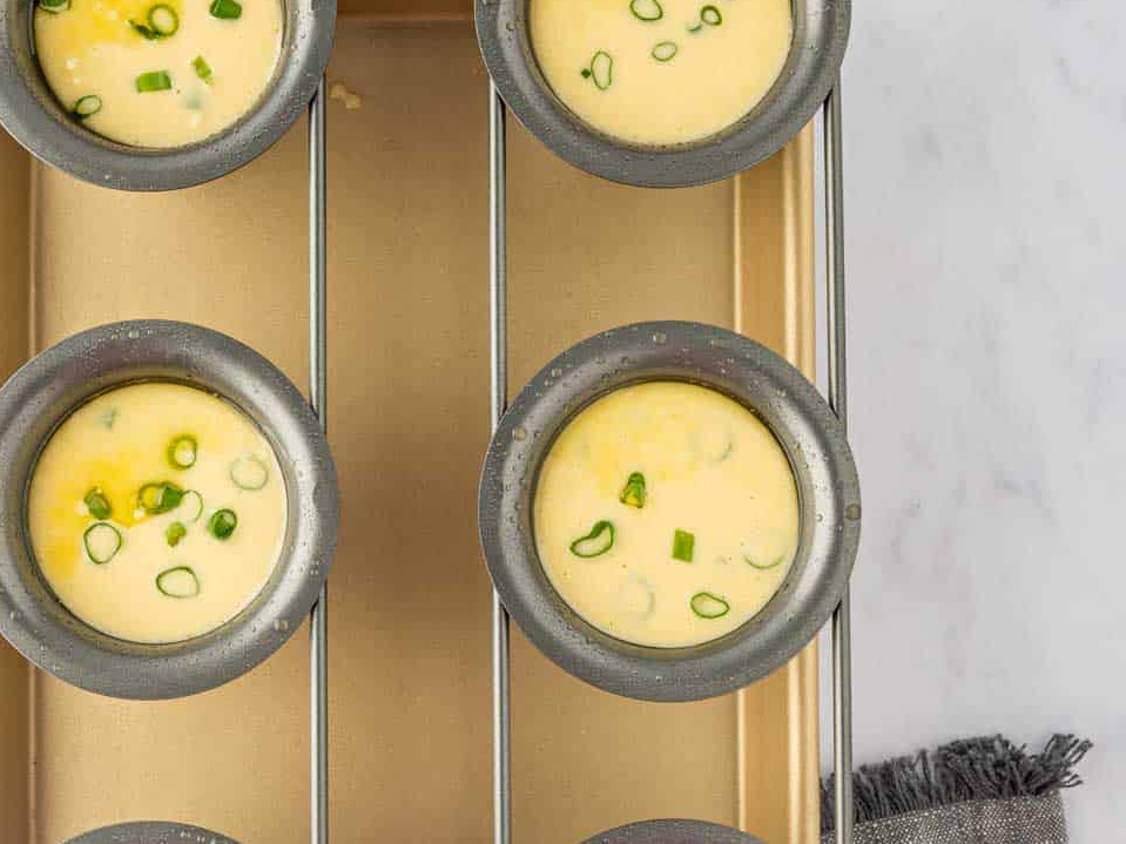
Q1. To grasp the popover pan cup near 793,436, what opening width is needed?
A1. 100 millimeters

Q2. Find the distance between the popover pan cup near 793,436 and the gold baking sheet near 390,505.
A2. 119 millimeters

